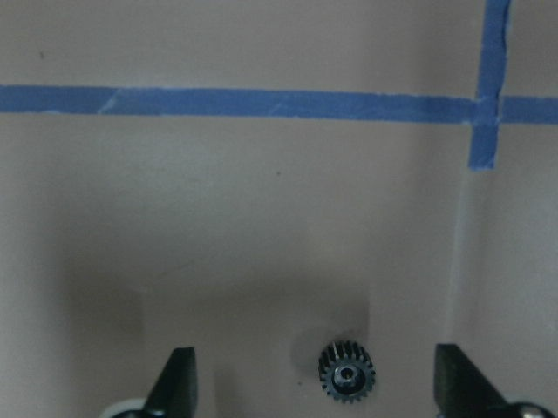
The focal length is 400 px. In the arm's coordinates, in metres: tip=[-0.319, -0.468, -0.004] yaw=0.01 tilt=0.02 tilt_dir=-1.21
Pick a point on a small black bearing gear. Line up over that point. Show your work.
Small black bearing gear: at (347, 374)
Spot straight below the gripper: (311, 347)
Offset right in the image ≈ 0.015 m
Offset up in the image ≈ -0.010 m
Image right, in the arm's axes = (cos(yaw), sin(yaw)) = (cos(0.01), sin(0.01)) = (1.000, 0.010)
Image up, in the arm's axes = (-sin(yaw), cos(yaw)) = (-0.010, 1.000)
Move = offset right · image right + offset up · image up = 0.015 · (1.000, 0.010) + (-0.010) · (-0.010, 1.000) = (0.015, -0.010) m
New position = tip + move = (-0.319, -0.468) + (0.015, -0.010) = (-0.304, -0.478) m
Length of the move = √(0.015² + (-0.010)²) = 0.018 m
Lined up before the move (within 0.02 m)? 0.018 < 0.02, so yes
